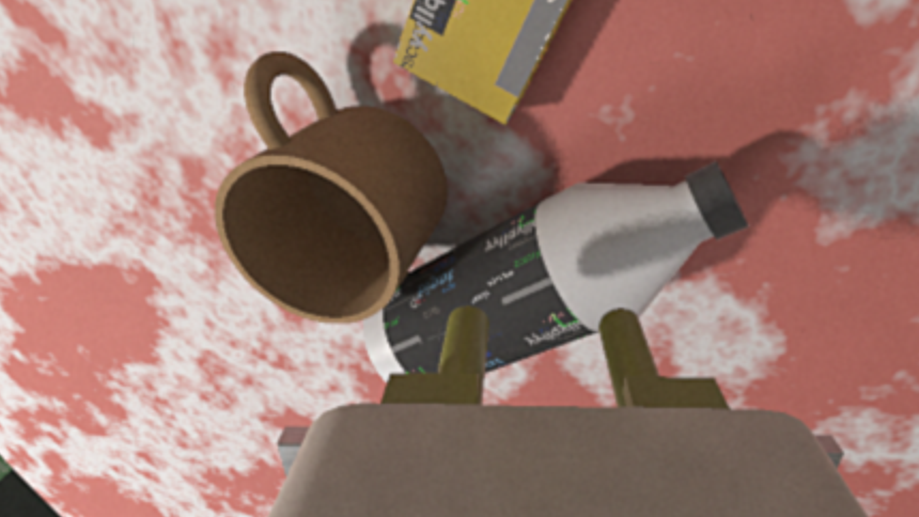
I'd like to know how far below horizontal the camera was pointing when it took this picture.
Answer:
Approximately 52 degrees
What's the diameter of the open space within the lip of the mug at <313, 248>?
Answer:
Approximately 7.7cm
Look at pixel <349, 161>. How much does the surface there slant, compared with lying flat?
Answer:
Approximately 90 degrees
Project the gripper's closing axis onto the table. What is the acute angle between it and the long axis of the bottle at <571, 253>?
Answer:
Approximately 35 degrees
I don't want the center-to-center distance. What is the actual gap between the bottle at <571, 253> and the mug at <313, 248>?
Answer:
Approximately 0.4cm
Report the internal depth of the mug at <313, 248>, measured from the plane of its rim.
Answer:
Approximately 6.7cm
